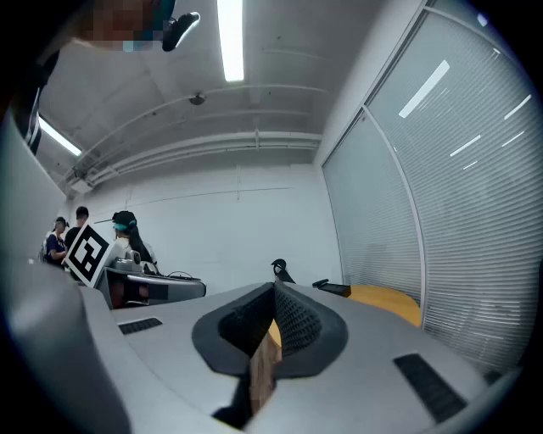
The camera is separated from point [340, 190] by 1.72 meters.
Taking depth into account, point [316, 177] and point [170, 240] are 2.96 meters apart.
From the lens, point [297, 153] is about 2.59 meters away.
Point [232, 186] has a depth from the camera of 2.25 meters.
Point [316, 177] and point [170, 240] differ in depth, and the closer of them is point [170, 240].
